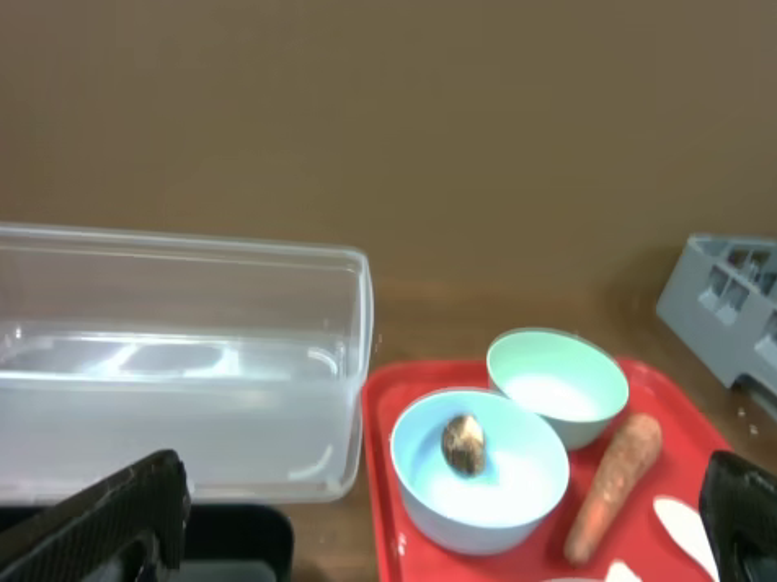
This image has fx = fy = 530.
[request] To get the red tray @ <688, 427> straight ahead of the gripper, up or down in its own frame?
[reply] Shift down.
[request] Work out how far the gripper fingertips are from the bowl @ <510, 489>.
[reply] I estimate 30.6 cm.
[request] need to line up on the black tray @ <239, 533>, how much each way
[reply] 11.9 cm left and 18.6 cm down, roughly.
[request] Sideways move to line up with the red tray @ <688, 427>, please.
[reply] From here, 21.3 cm right.
